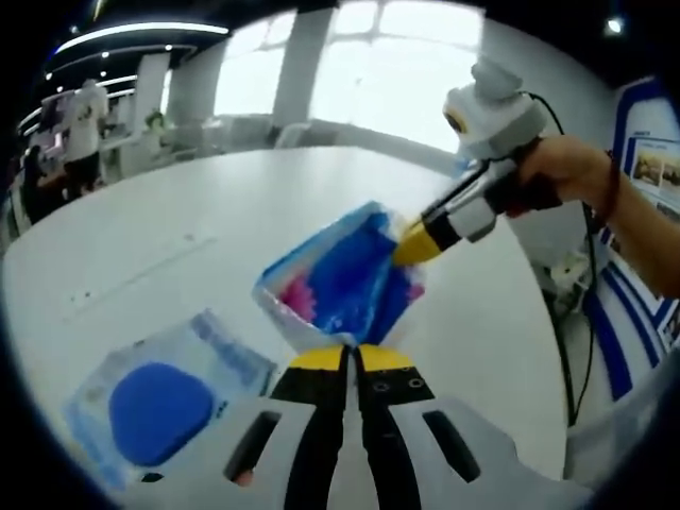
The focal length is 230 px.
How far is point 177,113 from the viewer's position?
3277 millimetres

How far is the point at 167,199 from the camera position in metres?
0.377

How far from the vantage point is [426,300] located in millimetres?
283

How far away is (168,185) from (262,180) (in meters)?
0.279

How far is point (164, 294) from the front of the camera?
18.9cm

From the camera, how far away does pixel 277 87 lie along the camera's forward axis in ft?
7.435

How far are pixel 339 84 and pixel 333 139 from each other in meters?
0.670

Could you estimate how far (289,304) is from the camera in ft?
0.426

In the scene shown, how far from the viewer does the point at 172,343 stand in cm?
13.9

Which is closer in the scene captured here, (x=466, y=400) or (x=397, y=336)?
(x=466, y=400)

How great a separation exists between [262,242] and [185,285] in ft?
0.444

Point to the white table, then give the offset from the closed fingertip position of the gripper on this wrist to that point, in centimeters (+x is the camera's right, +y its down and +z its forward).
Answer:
[191,223], offset (-27.0, -9.4, 19.7)

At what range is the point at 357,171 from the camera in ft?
2.816

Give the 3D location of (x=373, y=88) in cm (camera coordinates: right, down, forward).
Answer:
(24.8, -164.1, 188.1)

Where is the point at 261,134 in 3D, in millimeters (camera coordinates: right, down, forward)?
(-899, -1179, 1987)

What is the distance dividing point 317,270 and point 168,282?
207 mm

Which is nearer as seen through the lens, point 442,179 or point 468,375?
point 468,375

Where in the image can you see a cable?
(592, 259)

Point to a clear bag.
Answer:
(342, 274)
